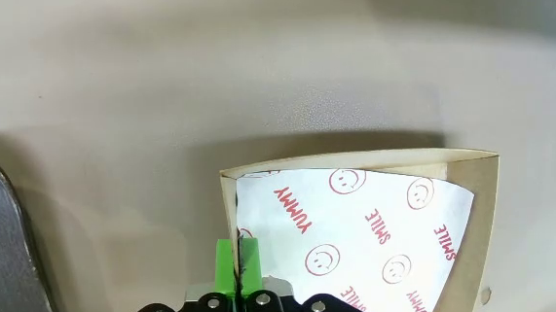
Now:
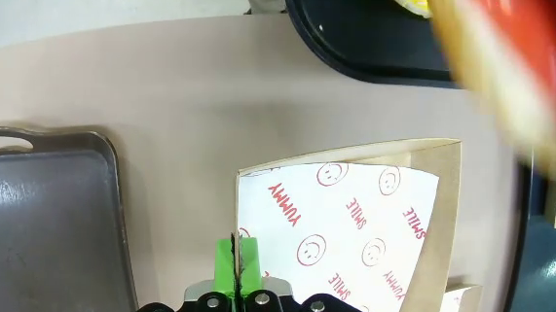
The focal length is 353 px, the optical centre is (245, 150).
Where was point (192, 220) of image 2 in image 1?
hidden
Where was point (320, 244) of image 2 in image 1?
moved
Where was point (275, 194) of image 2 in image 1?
moved
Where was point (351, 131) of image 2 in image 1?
[483, 126]
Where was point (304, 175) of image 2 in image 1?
moved
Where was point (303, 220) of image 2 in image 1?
moved
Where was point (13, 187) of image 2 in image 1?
out of view
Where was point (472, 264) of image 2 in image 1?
out of view
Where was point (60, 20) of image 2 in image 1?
out of view
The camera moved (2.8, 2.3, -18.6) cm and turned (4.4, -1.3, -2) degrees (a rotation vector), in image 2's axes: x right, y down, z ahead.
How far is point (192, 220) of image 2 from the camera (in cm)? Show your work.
In image 1: hidden, so can't triangulate
Estimated depth ≈ 34.8 cm
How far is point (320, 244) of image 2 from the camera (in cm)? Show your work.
In image 1: it moved, so can't triangulate
Estimated depth ≈ 16.1 cm
